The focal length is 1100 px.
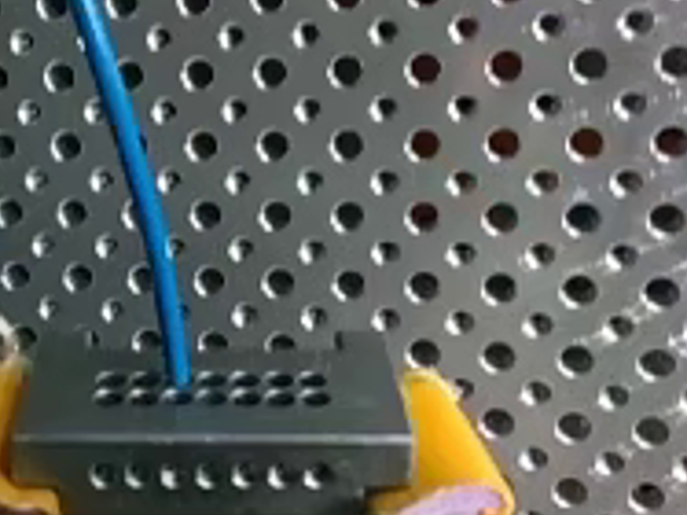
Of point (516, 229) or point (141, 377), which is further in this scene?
point (516, 229)

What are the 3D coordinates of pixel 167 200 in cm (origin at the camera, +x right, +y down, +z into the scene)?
(-5.0, -1.6, 31.0)

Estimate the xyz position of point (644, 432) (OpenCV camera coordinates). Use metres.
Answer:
(0.082, 0.048, 0.319)

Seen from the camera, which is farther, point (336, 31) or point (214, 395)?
point (336, 31)

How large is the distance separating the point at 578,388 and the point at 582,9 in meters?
0.10

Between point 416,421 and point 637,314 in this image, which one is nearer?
point 416,421

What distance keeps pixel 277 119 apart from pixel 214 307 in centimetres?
5.9

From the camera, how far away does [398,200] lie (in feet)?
1.00

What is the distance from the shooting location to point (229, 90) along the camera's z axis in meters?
0.30

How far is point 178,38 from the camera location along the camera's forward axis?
0.969 ft

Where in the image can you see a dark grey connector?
(211,421)

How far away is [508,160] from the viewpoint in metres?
0.30

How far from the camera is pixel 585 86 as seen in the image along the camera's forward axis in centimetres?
28.9

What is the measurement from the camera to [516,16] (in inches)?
11.23

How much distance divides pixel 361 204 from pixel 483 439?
0.252ft

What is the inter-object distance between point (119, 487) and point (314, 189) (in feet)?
0.66

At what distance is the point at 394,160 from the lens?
0.30 meters

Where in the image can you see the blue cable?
(104, 79)

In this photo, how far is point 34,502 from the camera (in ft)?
0.36
